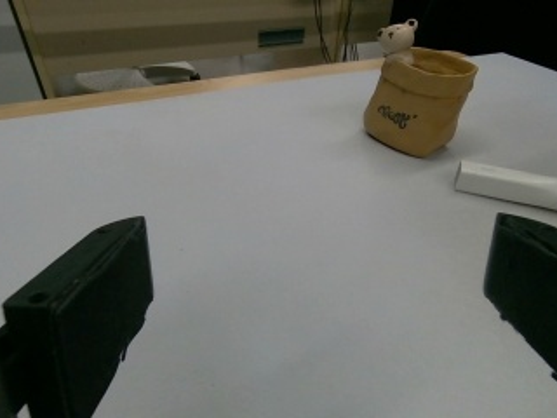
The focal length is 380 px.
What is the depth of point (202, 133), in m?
0.363
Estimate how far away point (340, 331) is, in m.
0.196
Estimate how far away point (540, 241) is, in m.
0.077
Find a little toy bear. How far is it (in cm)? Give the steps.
Location: (395, 37)
Opposite edges: (380, 41), (413, 41)
Size in pixels = 413 − 380 = 33 px
True size ≈ 2.7 cm
Depth = focal length × true size / size in pixels = 380 × 2.7 / 33 = 31.1 cm
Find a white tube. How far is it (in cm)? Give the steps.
Location: (524, 187)
Opposite edges: (519, 202), (524, 173)
Size in pixels = √((524 − 519)² + (202 − 173)²) = 29 px
True size ≈ 2.2 cm
Depth = focal length × true size / size in pixels = 380 × 2.2 / 29 = 28.8 cm
